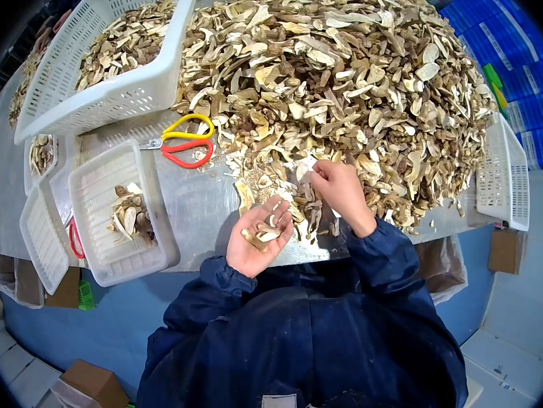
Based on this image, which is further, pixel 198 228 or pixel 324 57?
pixel 198 228

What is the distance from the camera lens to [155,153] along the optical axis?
368mm

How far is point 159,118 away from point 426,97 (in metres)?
0.52

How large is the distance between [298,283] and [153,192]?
0.35 m

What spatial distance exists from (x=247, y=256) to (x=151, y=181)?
0.24 m

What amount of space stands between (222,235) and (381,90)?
38.8cm

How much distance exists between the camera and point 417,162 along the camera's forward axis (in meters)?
0.34

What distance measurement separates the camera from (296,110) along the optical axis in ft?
1.11

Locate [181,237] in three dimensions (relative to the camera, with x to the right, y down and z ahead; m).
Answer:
(-0.176, 0.063, 0.378)

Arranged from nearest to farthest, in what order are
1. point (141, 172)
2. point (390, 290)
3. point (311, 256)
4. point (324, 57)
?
point (324, 57) < point (390, 290) < point (141, 172) < point (311, 256)

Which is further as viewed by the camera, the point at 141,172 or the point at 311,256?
the point at 311,256

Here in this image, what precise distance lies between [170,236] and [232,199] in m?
0.14

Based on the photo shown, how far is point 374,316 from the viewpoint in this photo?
0.784 feet

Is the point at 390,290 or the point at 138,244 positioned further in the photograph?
the point at 138,244

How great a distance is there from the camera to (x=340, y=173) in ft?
1.00

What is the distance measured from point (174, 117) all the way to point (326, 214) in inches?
14.69

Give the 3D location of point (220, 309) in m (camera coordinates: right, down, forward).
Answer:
(-0.087, 0.175, 0.313)

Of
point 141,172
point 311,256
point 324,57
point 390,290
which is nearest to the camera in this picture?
point 324,57

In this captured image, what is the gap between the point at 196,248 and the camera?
381 mm

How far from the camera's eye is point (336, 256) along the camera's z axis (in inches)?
16.63

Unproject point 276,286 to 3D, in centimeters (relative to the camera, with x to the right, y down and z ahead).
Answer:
(1.0, 16.9, 40.9)

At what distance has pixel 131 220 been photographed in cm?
32.7

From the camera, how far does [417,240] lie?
0.46 meters
